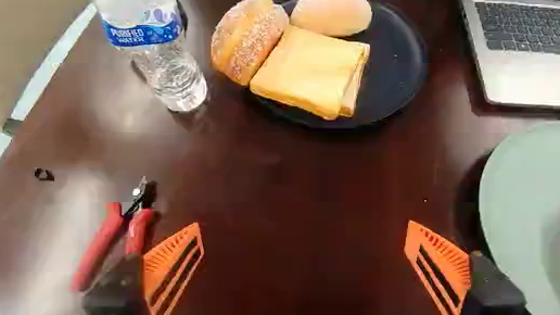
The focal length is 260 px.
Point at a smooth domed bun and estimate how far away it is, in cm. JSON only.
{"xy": [331, 9], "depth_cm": 33.4}
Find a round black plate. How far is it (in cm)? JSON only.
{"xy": [396, 71], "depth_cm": 34.3}
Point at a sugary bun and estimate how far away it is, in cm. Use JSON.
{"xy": [246, 38], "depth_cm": 28.7}
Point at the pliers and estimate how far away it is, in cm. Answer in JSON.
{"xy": [106, 241], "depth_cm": 25.6}
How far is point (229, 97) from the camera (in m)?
0.335
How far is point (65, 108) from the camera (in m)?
0.331
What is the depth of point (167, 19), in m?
0.234
